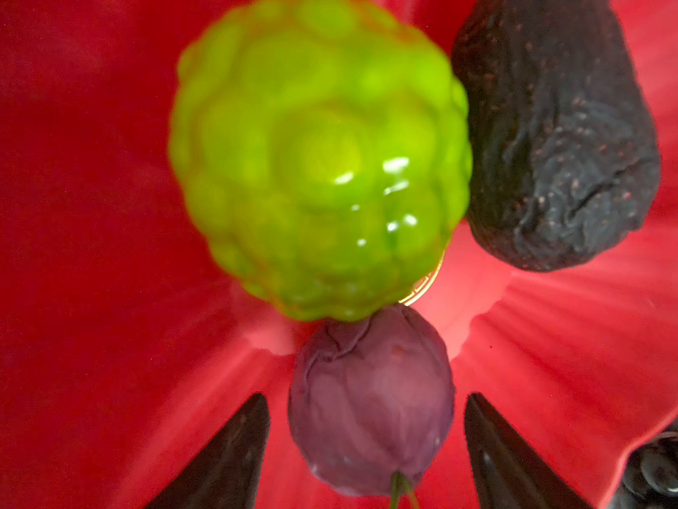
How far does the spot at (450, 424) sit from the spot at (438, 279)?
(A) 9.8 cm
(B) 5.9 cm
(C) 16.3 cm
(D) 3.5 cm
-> B
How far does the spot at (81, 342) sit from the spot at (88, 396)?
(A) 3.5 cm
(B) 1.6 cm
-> B
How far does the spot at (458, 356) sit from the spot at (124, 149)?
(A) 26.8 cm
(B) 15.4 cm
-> B
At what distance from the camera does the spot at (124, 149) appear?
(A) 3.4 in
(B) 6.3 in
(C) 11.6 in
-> A
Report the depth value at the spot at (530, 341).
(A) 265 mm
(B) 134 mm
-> B
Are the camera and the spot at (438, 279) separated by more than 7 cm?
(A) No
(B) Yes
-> B
